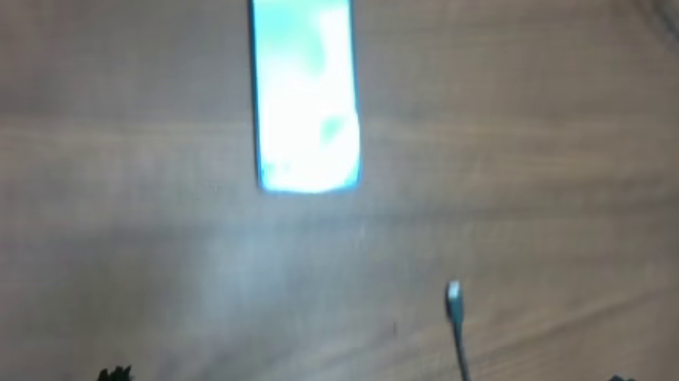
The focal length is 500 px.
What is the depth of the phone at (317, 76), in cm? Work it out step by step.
Real span ≈ 7.2 cm
Edges: (256, 80), (354, 74)
Span in pixels = √((354 − 256)² + (80 − 74)²) = 98 px
Depth = focal length × real span / span in pixels = 500 × 7.2 / 98 = 36.7 cm
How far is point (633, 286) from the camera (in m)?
0.463
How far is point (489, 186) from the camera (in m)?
0.417
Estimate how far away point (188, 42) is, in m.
0.344
